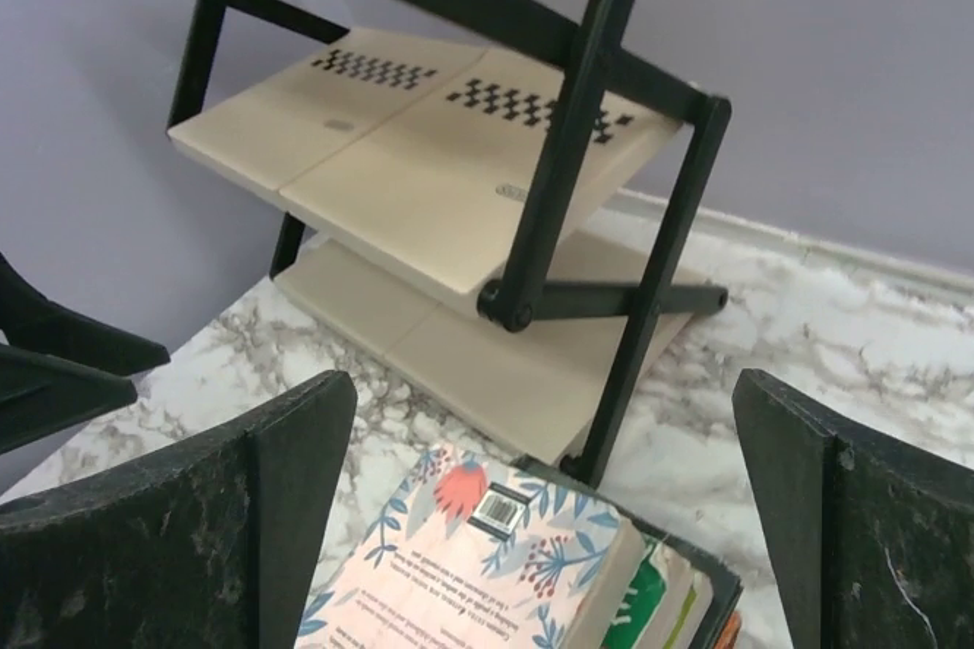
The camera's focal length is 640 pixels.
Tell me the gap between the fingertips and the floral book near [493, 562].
168 millimetres

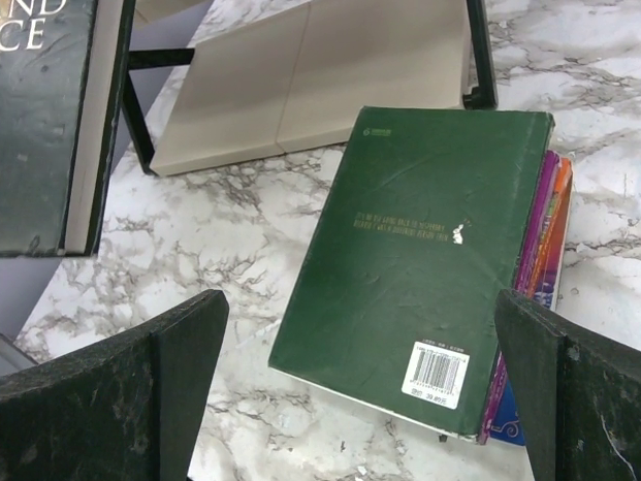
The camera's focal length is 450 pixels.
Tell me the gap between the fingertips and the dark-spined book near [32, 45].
199 millimetres

